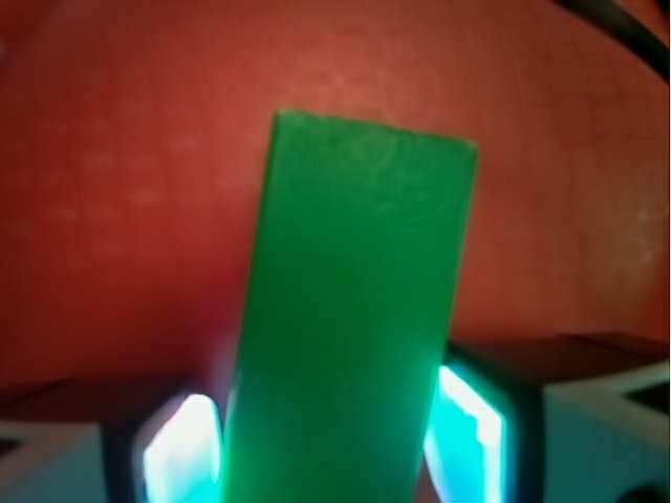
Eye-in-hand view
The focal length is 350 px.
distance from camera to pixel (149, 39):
6.7 centimeters
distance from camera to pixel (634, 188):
7.4 centimeters
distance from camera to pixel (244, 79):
6.9 centimeters
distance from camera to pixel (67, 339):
7.1 centimeters
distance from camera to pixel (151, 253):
7.1 centimeters
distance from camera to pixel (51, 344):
7.1 centimeters
